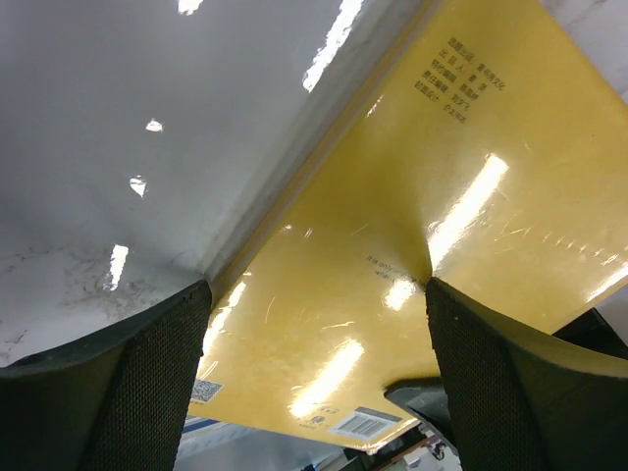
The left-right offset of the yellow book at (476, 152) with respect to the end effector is 51 millimeters to the right.
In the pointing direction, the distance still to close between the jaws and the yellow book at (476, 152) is 16 millimeters.
